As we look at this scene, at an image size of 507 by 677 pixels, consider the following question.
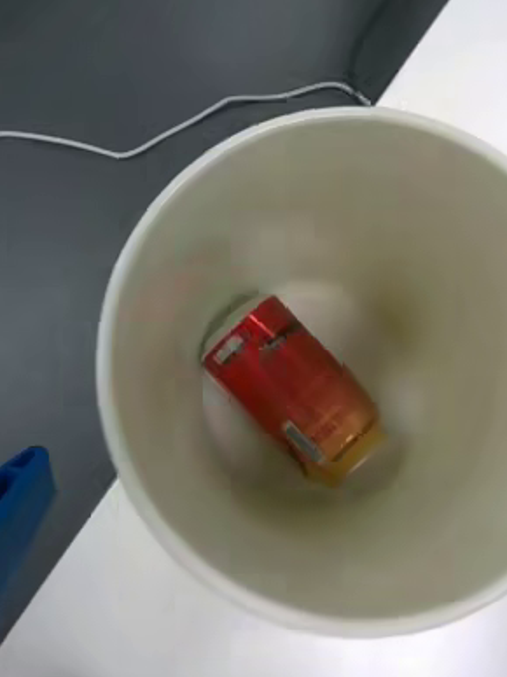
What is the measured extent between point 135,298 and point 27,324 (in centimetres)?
106.3

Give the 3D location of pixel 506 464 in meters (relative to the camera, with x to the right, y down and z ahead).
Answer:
(0.123, 0.061, 0.333)

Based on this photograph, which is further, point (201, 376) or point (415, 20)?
point (415, 20)

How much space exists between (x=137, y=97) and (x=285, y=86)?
1.001ft

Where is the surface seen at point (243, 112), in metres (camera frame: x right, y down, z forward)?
(-0.020, -0.462, 1.375)

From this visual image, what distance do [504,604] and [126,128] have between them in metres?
1.149

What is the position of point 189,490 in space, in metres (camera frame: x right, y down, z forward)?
(-0.029, 0.069, 0.326)

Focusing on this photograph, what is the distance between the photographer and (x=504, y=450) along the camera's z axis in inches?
13.34

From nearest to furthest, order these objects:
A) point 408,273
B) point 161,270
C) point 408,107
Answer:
point 161,270
point 408,273
point 408,107

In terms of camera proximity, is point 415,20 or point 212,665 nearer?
point 212,665

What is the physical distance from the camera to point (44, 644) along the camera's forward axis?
477mm

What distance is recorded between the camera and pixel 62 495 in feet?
4.070

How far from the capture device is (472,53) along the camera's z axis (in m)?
0.559

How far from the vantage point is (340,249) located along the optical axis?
0.448 m

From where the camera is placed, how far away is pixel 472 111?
1.805 ft

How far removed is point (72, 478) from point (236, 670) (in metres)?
0.826

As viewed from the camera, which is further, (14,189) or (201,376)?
(14,189)

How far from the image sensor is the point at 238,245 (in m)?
0.393

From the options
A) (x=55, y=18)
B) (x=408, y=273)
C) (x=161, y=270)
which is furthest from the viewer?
(x=55, y=18)

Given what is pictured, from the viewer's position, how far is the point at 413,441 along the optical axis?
1.570 feet

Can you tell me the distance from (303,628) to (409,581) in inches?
2.47

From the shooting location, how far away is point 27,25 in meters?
1.394

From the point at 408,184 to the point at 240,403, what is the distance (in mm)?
217
